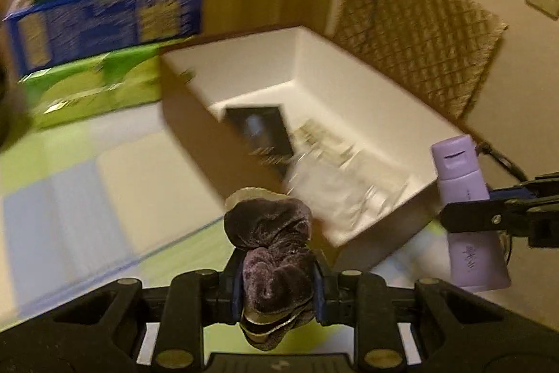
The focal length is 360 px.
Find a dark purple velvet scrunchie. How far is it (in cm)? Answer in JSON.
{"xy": [270, 244], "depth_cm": 14.2}
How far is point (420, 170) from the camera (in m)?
0.46
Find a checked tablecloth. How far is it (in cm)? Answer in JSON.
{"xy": [48, 201], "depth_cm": 36.8}
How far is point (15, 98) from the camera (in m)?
0.49
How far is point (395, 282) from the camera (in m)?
0.35
